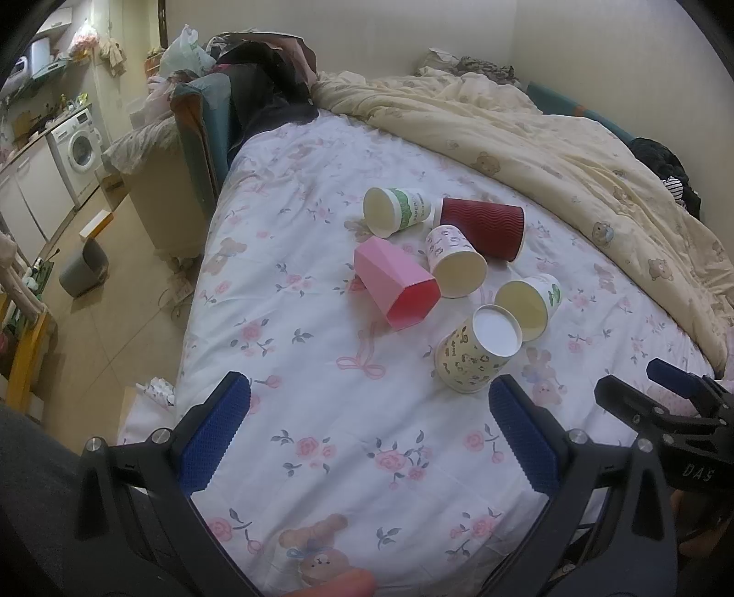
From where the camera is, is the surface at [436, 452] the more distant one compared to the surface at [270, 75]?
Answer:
No
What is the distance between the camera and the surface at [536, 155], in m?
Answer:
0.520
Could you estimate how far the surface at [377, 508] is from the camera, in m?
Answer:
0.174
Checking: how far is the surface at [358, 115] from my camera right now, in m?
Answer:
0.751
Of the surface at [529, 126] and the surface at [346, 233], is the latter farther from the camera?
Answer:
No
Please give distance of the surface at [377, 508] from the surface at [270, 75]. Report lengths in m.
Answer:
1.252
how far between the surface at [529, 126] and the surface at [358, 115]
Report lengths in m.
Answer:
0.579
